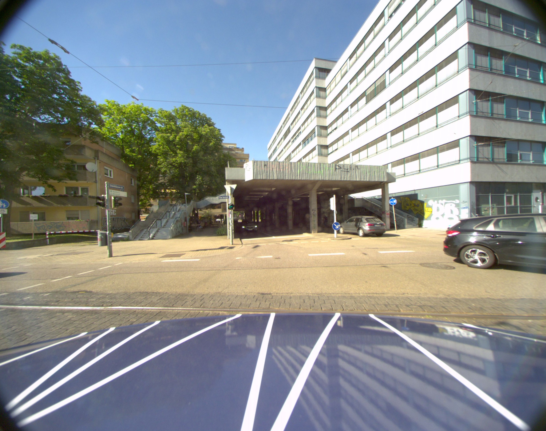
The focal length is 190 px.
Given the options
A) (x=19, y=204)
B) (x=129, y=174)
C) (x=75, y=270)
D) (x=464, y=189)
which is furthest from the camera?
(x=129, y=174)

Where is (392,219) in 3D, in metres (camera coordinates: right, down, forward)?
(12.99, 0.19, 20.96)

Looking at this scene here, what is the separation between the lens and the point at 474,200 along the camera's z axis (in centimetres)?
1584

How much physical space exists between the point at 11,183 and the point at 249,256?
24.8m

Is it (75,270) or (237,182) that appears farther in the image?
(237,182)

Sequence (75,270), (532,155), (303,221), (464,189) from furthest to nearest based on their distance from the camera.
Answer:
(303,221), (532,155), (464,189), (75,270)

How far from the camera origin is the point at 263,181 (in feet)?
51.9

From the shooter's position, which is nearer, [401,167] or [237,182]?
[237,182]

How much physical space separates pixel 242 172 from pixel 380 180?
1227cm

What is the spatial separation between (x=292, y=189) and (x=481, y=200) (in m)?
16.3

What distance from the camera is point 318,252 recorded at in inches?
350

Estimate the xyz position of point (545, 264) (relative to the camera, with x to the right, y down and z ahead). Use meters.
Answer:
(6.00, 1.03, 4.24)

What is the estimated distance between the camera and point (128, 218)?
94.9ft

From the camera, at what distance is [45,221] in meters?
21.6

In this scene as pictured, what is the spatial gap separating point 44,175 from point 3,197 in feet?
11.1

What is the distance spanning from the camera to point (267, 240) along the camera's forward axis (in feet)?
51.1

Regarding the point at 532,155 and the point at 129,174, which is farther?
the point at 129,174

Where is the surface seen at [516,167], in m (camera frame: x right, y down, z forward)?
(21.25, -4.35, 16.80)

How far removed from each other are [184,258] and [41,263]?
676 centimetres

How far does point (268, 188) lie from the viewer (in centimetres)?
1986

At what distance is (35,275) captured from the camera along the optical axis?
677 cm

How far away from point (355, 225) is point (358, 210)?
1335 cm

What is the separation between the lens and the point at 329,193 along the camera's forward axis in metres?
27.8
